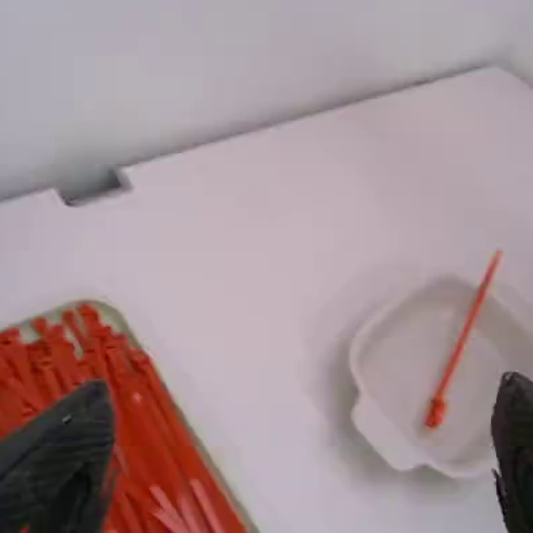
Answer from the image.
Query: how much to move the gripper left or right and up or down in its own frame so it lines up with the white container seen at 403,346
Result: right: 9.3 cm, down: 25.2 cm
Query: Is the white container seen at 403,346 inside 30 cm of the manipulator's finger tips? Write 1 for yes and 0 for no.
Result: 0
